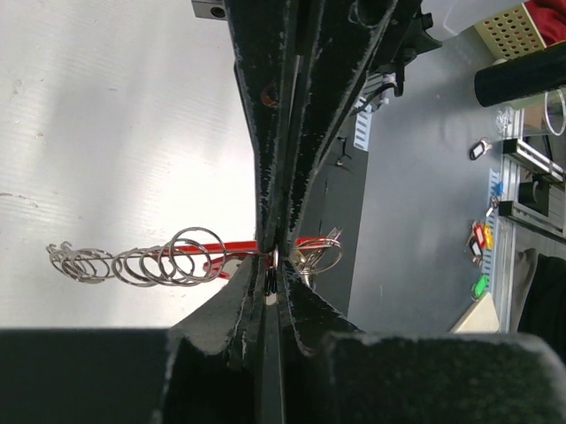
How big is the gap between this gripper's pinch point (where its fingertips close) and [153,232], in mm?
234

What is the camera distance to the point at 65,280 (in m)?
0.309

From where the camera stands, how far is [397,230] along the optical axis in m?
0.562

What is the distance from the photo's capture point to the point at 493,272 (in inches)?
28.51

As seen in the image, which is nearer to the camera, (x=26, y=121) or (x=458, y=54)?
(x=26, y=121)

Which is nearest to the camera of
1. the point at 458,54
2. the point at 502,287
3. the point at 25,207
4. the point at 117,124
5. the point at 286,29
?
the point at 286,29

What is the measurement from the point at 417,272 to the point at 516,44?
0.459m

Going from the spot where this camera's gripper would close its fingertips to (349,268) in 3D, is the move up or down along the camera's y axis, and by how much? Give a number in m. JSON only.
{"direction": "down", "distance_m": 0.054}

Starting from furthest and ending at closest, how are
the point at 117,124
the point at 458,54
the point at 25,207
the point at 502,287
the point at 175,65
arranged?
1. the point at 502,287
2. the point at 458,54
3. the point at 175,65
4. the point at 117,124
5. the point at 25,207

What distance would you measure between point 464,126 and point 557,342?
0.590m

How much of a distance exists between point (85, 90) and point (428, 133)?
496 millimetres

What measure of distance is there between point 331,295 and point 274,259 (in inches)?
14.40

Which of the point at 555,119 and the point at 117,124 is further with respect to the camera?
the point at 555,119

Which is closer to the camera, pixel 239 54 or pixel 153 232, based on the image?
pixel 239 54

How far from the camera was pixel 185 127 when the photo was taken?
37.4 centimetres

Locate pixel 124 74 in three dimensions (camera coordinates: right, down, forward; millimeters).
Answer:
(-143, -124, 342)

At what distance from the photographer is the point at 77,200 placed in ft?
1.037

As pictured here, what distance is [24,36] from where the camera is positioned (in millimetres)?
298

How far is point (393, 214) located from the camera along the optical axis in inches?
21.94

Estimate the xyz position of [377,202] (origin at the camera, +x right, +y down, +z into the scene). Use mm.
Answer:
(130, -13, 537)

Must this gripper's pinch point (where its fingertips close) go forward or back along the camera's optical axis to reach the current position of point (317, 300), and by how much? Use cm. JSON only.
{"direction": "back", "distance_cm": 5.4}

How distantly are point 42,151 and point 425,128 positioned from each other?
52.7 cm

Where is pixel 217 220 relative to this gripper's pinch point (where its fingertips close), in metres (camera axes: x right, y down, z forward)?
(-0.063, -0.011, 0.242)

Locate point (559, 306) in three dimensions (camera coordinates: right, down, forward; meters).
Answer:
(0.654, 0.223, 0.911)

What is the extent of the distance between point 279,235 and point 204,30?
1.103 ft

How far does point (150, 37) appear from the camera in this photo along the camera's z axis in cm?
35.7

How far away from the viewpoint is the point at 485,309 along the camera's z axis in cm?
68.3
